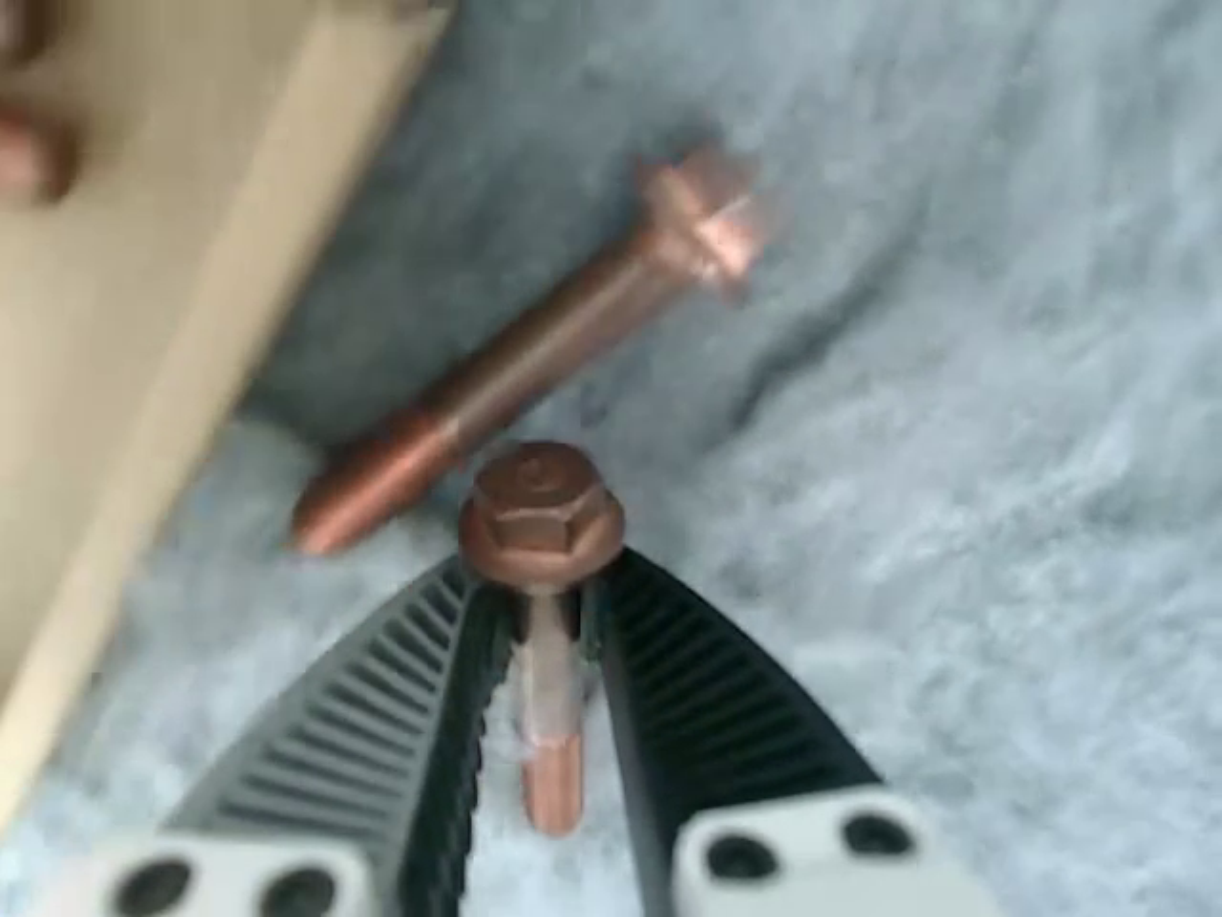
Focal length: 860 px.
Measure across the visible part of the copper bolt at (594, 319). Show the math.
Real size ~ 8.0 cm
Edges: (352, 543), (746, 179)
Size in pixels = sqrt((746 - 352)**2 + (543 - 179)**2) = 536 px
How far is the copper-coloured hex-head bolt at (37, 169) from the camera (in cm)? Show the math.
Real size ~ 1.0 cm
Edges: (37, 119), (37, 203)
Size in pixels = 203 - 119 = 84 px
Distance = focal length * real size / size in pixels = 860 * 1.0 / 84 = 10.2 cm
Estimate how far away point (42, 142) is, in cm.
11.0
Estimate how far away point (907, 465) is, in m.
0.140
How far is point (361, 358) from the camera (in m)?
0.131
